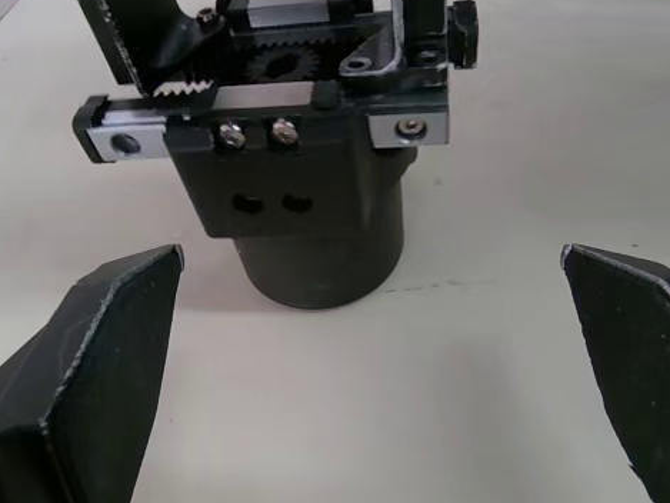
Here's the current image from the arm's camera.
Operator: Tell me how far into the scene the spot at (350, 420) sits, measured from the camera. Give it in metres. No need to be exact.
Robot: 0.13 m or so.
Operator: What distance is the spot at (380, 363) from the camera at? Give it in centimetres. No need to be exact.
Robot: Estimated at 14 cm.
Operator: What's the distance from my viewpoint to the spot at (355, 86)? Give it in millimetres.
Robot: I'd say 101 mm.
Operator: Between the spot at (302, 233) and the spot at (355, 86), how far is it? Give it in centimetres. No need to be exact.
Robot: approx 3 cm
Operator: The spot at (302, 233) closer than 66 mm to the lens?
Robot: no
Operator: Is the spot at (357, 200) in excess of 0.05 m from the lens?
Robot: yes
